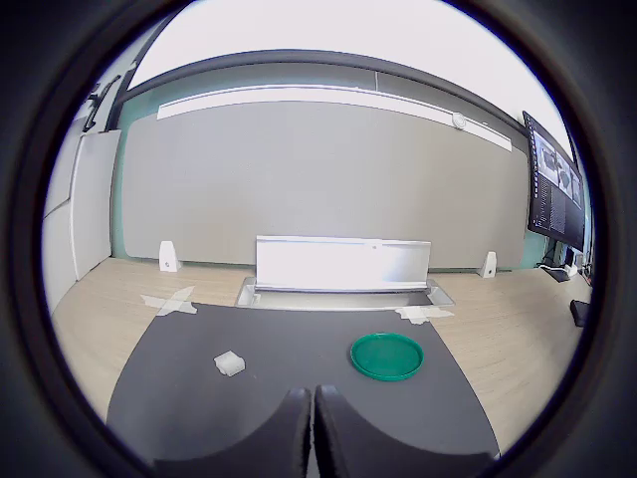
Need depth of the green lid at 387,357 from the camera.
Answer:
0.290 m.
What's the camera's distance to the white terminal at 229,364?
Answer:
0.248 m.
Can you tell how far point 470,219 is from the camera?
Answer:
0.502 m.
Check whether the distance from the camera to point 307,359 exceeds 0.37 m. Write 1 for yes and 0 for no.
Answer:
0
